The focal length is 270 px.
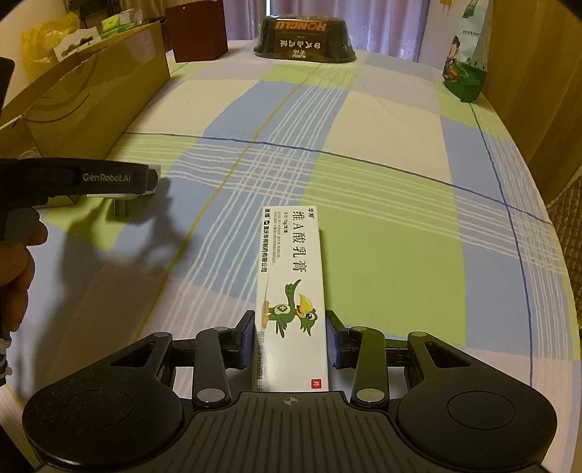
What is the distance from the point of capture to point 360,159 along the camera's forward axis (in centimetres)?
26.4

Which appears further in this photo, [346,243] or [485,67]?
[485,67]

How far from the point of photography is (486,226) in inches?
8.55

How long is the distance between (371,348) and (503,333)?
0.542 ft

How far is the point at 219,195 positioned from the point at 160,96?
299mm

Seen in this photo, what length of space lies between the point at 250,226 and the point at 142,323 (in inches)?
4.42

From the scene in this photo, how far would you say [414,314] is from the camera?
0.567 ft

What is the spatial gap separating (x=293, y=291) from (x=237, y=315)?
5.6 cm

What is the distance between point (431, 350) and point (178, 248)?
0.618 ft

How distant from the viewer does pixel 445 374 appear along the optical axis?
0.06 m

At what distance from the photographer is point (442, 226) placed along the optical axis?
0.22 m

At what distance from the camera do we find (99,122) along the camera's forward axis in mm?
251

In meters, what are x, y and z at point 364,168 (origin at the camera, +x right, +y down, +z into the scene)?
(0.074, -0.083, 0.256)

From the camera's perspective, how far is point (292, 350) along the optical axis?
120mm

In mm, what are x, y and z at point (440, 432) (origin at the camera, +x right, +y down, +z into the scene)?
(31, 37, 40)

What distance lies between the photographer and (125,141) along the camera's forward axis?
299 mm

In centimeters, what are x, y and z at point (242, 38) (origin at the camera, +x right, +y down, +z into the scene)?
(-27.8, -124.8, 121.1)

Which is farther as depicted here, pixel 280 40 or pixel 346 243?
pixel 280 40

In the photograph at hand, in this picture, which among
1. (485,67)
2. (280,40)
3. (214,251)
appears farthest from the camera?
(280,40)

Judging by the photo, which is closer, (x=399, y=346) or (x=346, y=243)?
(x=399, y=346)

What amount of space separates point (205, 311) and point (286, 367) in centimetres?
8.2

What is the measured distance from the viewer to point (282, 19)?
382mm

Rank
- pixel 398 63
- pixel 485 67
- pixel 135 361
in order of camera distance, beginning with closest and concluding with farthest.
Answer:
1. pixel 135 361
2. pixel 485 67
3. pixel 398 63
